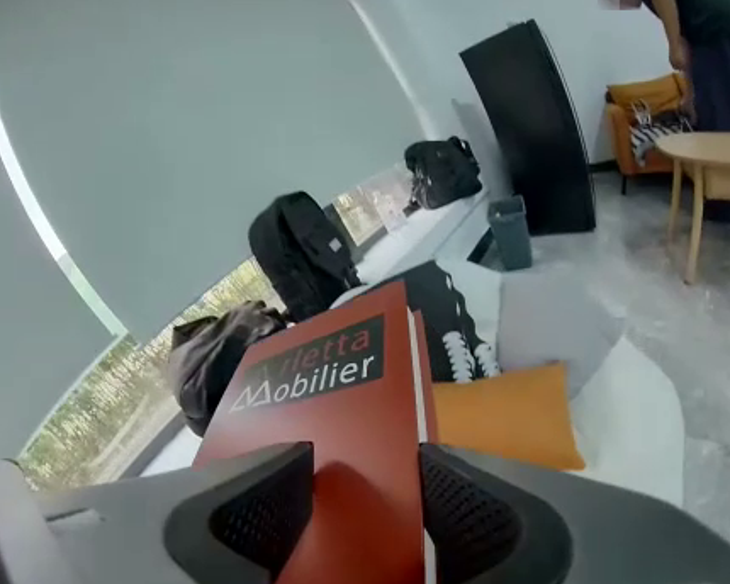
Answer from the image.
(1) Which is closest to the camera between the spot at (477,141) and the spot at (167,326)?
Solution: the spot at (167,326)
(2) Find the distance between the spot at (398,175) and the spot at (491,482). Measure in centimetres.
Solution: 148.6 centimeters
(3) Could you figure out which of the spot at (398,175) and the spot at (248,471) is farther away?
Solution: the spot at (398,175)
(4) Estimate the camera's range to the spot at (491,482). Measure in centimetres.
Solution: 6.1 centimeters
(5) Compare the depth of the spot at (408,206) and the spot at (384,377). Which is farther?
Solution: the spot at (408,206)
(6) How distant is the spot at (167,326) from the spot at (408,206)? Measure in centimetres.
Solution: 126.7 centimeters
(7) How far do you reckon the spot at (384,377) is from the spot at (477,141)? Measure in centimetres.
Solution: 175.4 centimeters
